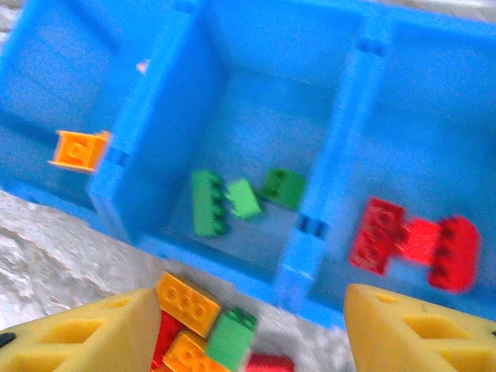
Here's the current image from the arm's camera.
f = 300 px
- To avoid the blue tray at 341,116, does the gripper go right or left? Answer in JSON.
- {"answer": "left"}
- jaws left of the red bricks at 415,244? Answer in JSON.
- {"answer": true}
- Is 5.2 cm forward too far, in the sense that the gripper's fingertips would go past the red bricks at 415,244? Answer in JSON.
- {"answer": false}
